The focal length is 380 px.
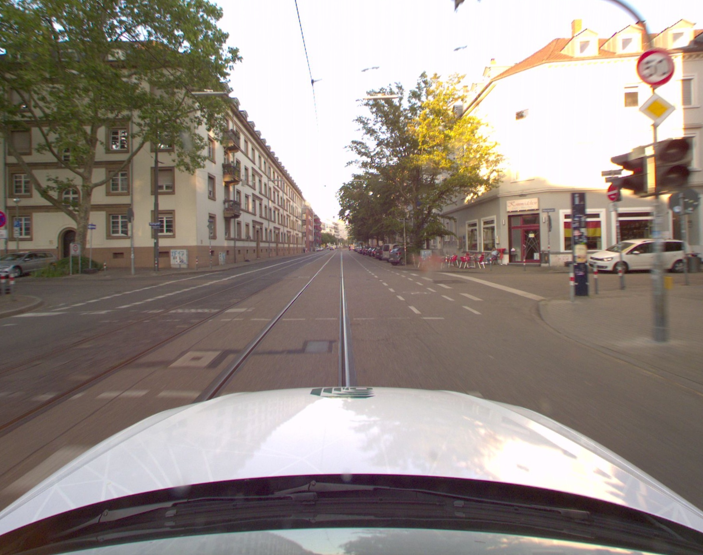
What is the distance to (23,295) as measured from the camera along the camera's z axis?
13520 mm

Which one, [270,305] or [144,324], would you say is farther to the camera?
[270,305]

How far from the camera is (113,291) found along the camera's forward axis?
14254mm

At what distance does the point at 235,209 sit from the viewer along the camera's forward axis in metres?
34.1

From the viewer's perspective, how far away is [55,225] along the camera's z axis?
26.8 meters

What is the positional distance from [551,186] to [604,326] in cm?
1831

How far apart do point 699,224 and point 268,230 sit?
149ft

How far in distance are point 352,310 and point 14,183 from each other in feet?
105

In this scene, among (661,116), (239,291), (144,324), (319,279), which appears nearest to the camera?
(661,116)

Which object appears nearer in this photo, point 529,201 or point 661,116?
point 661,116

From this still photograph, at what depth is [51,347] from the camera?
6.01 meters

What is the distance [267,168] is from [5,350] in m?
50.8

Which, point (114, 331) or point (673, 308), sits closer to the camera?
point (114, 331)

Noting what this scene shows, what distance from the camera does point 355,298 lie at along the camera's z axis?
1117cm

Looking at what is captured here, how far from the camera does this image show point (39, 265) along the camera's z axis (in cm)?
1977

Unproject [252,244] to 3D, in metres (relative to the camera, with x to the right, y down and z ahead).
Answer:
(-11.90, -3.87, 44.56)

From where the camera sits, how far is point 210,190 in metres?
30.6

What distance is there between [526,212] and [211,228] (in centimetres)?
2112

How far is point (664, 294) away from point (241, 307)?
1072cm

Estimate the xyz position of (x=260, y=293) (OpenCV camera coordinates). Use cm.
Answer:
(-323, 52, 1323)

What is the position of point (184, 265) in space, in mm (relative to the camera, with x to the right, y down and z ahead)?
(-12152, -869, 26968)

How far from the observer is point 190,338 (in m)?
6.60

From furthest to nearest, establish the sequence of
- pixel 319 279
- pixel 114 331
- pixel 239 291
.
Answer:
pixel 319 279 → pixel 239 291 → pixel 114 331
